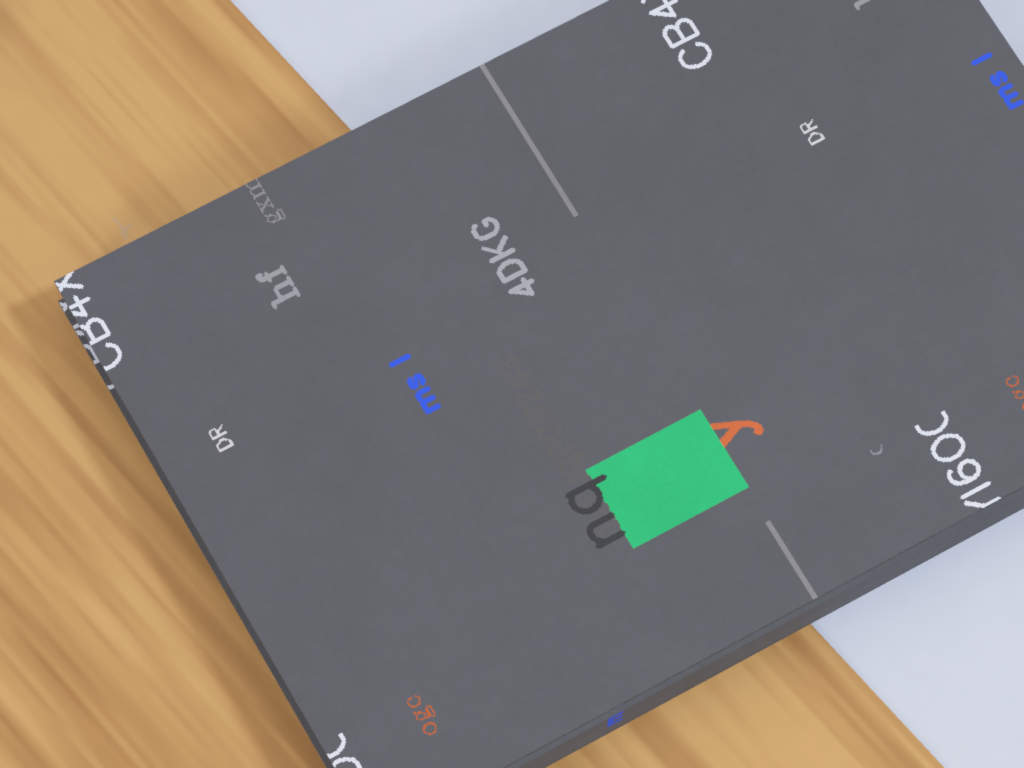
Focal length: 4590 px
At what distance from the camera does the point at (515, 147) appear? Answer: approx. 83.4 cm
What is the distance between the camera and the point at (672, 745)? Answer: approx. 80.2 cm
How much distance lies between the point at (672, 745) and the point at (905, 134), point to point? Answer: approx. 12.2 cm
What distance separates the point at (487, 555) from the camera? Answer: approx. 80.4 cm
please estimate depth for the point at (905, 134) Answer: approx. 83.5 cm
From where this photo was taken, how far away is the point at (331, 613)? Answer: approx. 80.0 cm
